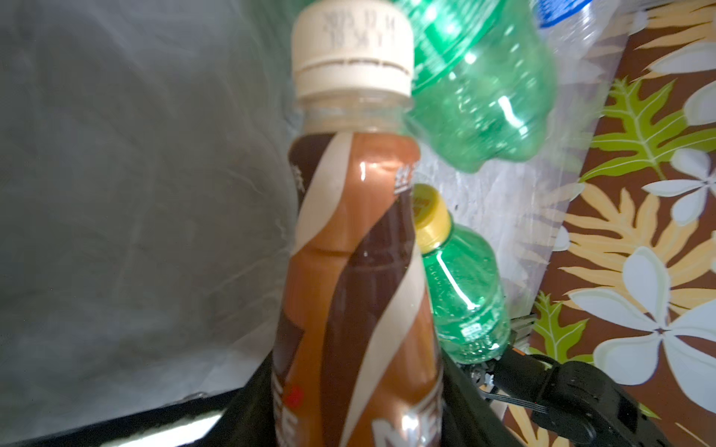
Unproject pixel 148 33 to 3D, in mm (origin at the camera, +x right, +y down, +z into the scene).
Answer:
(-59, -50, 71)

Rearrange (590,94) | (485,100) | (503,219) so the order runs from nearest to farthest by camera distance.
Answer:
(485,100), (503,219), (590,94)

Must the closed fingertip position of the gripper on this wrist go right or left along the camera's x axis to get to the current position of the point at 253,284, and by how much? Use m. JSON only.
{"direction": "left", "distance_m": 0.045}

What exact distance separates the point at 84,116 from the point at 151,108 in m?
0.015

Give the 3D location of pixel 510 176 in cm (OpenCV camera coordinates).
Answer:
(17.2, -4.7, 28.0)

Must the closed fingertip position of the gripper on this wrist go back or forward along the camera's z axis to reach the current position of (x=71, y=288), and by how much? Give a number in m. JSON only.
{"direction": "back", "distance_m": 0.021}

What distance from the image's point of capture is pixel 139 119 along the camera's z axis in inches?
2.93

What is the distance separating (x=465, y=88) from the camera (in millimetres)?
86

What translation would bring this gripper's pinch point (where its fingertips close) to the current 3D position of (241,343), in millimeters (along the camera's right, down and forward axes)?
(-51, 1, 19)

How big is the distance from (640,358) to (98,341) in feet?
2.569

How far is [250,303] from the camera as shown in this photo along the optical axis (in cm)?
11.2

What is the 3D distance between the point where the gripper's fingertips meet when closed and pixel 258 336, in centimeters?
5.2

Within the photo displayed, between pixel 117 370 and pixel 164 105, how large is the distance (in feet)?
0.278

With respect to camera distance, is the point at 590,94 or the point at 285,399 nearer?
the point at 285,399

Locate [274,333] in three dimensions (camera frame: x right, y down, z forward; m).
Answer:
(-0.041, 0.052, 0.124)

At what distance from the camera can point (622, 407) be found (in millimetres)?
292

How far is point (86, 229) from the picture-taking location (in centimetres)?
7.3

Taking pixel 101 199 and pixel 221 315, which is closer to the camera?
pixel 101 199

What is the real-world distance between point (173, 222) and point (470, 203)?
22.2 cm

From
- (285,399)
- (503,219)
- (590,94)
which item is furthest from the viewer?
(590,94)

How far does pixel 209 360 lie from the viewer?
0.106 m

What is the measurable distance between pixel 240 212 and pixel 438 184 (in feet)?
0.462

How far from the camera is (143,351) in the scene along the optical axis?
8.9cm

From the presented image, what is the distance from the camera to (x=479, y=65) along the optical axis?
0.270 ft

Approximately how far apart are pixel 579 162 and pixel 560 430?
45.2 centimetres

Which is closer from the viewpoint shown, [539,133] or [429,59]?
[429,59]

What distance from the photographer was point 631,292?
0.512 m
